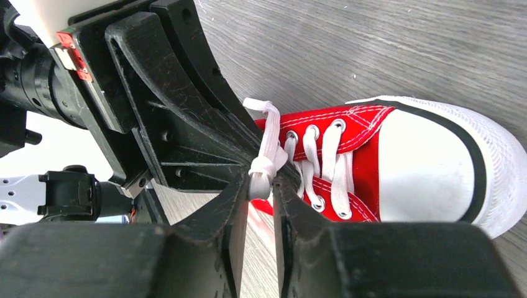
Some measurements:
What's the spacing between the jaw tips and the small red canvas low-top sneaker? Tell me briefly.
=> Looks like 71 mm.
